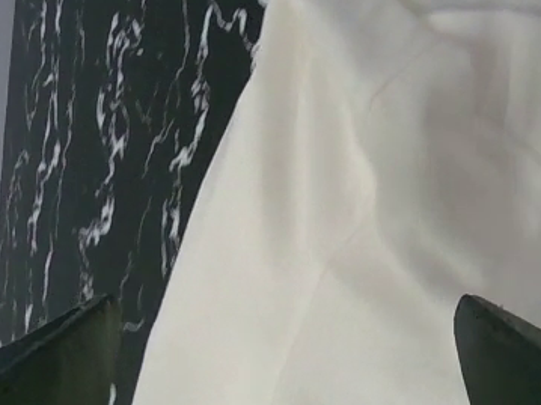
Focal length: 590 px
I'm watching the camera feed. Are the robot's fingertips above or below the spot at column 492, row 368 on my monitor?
Above.

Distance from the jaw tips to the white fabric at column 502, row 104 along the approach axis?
Approximately 73mm.

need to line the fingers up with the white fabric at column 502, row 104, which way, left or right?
Right.

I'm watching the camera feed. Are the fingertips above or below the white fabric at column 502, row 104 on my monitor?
Below.

